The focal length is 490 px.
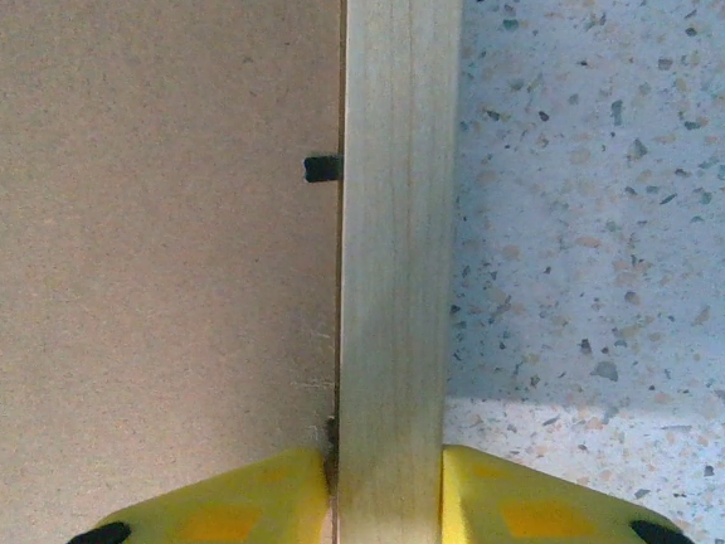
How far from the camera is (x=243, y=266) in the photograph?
0.107m

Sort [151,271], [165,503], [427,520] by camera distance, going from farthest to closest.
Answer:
[151,271]
[427,520]
[165,503]

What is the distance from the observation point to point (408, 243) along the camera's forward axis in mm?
84

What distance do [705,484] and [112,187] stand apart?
0.145 meters

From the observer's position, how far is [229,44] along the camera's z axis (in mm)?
103

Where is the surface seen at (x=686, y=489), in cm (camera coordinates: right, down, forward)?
(7.1, 4.8, 10.5)

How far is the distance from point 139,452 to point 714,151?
0.462 feet

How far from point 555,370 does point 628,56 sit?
6.5 cm

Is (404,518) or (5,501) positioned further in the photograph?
(5,501)

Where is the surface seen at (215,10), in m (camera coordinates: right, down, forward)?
(-0.030, -0.054, 0.102)

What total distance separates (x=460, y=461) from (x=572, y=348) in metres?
0.040

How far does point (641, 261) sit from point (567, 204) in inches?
0.77

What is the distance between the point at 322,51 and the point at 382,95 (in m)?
0.027

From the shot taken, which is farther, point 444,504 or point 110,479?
point 110,479

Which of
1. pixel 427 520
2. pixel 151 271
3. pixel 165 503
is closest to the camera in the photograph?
pixel 165 503

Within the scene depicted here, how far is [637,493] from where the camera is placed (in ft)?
0.349

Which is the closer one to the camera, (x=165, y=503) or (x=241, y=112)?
(x=165, y=503)

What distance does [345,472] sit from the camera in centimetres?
8.8

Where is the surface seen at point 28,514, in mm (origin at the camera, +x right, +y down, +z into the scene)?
(-83, 60, 119)

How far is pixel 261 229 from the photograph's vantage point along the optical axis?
0.106 m

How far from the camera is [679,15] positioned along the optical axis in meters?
0.095

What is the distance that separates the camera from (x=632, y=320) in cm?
10.2

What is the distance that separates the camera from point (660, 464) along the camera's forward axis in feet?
0.345
